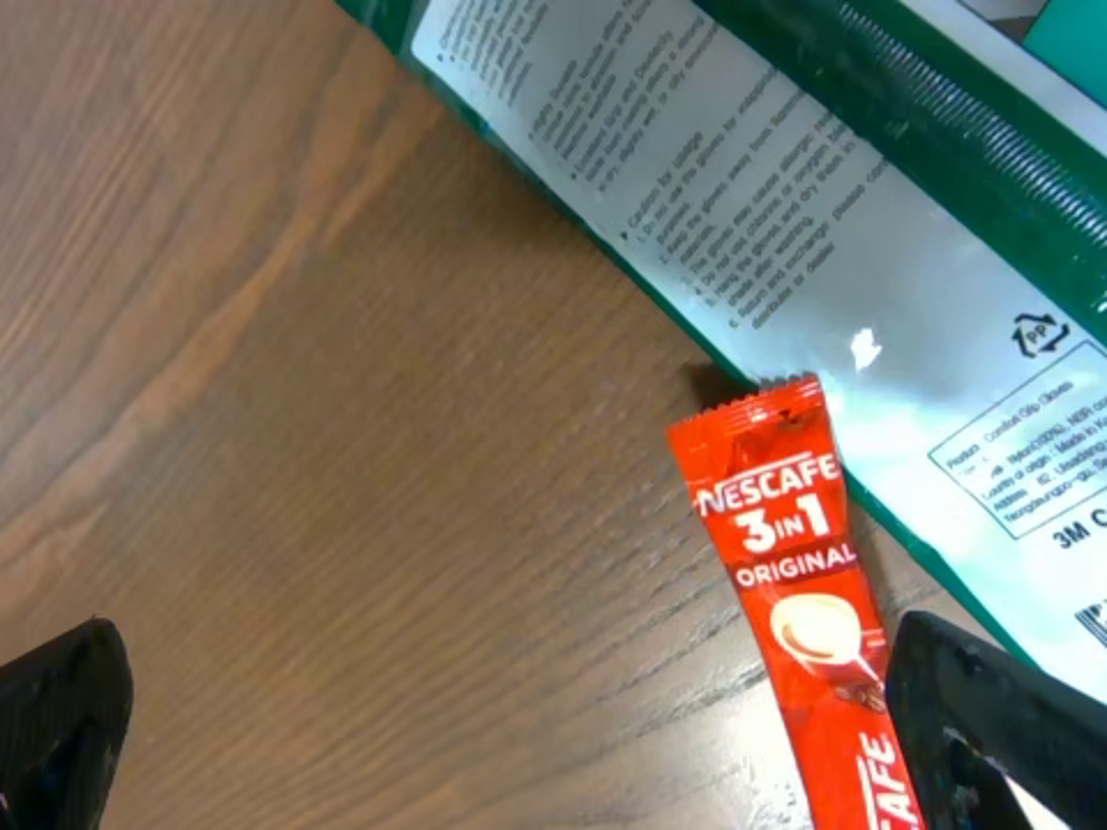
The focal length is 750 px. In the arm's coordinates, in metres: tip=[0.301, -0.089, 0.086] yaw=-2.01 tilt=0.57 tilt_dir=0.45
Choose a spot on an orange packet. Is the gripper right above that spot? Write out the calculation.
Orange packet: at (757, 448)
Where the gripper would land: (679, 524)
Error right in the picture ≈ 0.020 m
Error up in the picture ≈ 0.021 m
Picture right, in the arm's axes = (cos(yaw), sin(yaw)) = (cos(-2.01), sin(-2.01)) = (-0.425, -0.905)
Picture up, in the arm's axes = (-sin(yaw), cos(yaw)) = (0.905, -0.425)
Move = error right · picture right + error up · picture up = 0.020 · (-0.425, -0.905) + 0.021 · (0.905, -0.425) = (0.011, -0.027) m
Goal = tip + move = (0.301, -0.089) + (0.011, -0.027) = (0.312, -0.116) m
Distance to move = √(0.011² + (-0.027)²) = 0.029 m
Lined up (within 0.02 m)? 0.029 ≥ 0.02, so no
